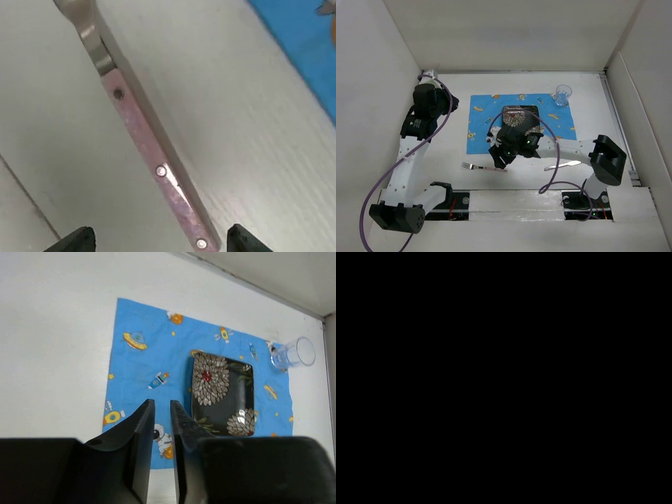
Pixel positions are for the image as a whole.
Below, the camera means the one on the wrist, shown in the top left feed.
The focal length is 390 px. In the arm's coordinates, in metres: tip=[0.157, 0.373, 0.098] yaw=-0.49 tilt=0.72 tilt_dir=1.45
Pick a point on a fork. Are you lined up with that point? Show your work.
Fork: at (142, 137)
Spot straight below the gripper: (200, 194)
Gap right in the picture: about -0.030 m
Gap up in the picture: about 0.031 m
Picture right, in the arm's axes = (cos(yaw), sin(yaw)) = (cos(-0.49), sin(-0.49)) = (0.882, -0.471)
Picture up, in the arm's axes = (-sin(yaw), cos(yaw)) = (0.471, 0.882)
Move = gap right * picture right + gap up * picture up = -0.030 * (0.882, -0.471) + 0.031 * (0.471, 0.882) = (-0.012, 0.041) m
New position = tip + move = (0.157, 0.373) + (-0.012, 0.041) = (0.145, 0.414) m
Distance to move = sqrt((-0.012)^2 + 0.041^2) = 0.043 m
Lined up (within 0.02 m)? 0.043 >= 0.02, so no
